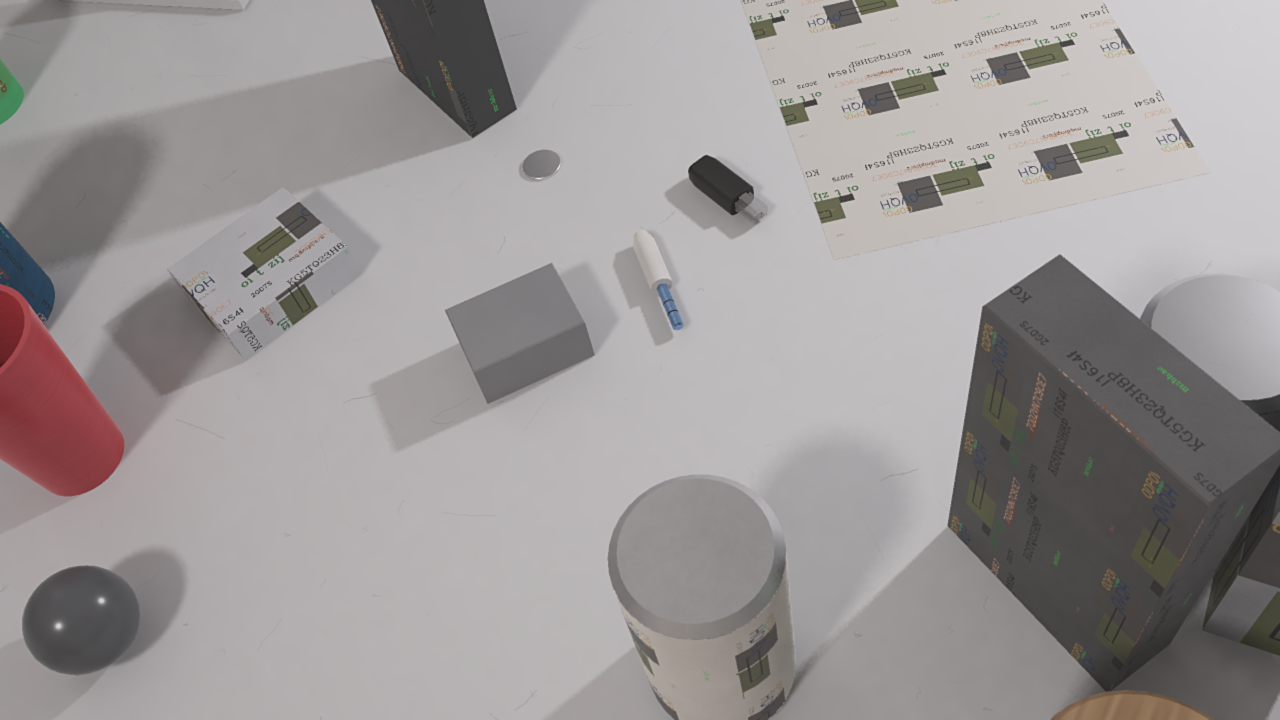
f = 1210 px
Between the point at [391, 163] and the ball at [81, 620], which is at greater depth?
A: the ball at [81, 620] B: the point at [391, 163]
Answer: B
How far is the coin at [541, 164] from me, looking through this camera?
A: 728 millimeters B: 389 millimeters C: 1362 millimeters
Answer: A
Depth to the plug at [726, 188], please.
A: 681 millimeters B: 1132 millimeters C: 409 millimeters D: 246 millimeters
Answer: A
Q: distance between the ball at [81, 620] and the plug at [726, 188]?
A: 394 millimeters B: 278 millimeters
Answer: A
Ranking the point at [100, 373] and the point at [83, 575] by distance from the camera, which comes out farther?
A: the point at [100, 373] B: the point at [83, 575]
Answer: A
